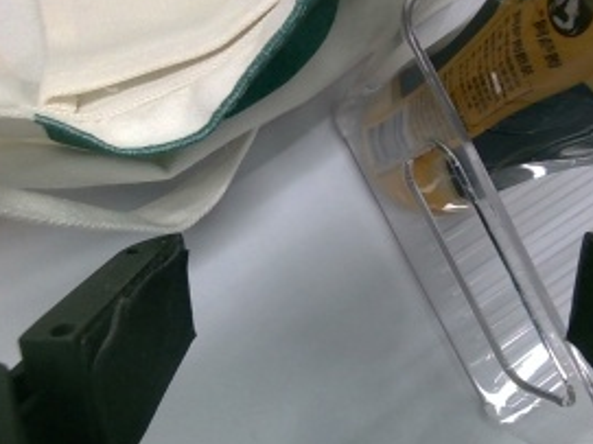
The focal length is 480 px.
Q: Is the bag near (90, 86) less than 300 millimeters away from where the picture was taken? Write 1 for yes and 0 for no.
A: 1
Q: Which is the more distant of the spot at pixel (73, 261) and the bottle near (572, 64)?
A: spot at pixel (73, 261)
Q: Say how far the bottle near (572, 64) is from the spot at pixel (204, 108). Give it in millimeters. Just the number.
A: 79
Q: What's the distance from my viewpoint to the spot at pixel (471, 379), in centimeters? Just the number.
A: 19.2
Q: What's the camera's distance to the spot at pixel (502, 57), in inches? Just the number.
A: 4.1
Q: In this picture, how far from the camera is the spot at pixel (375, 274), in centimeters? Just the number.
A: 18.8
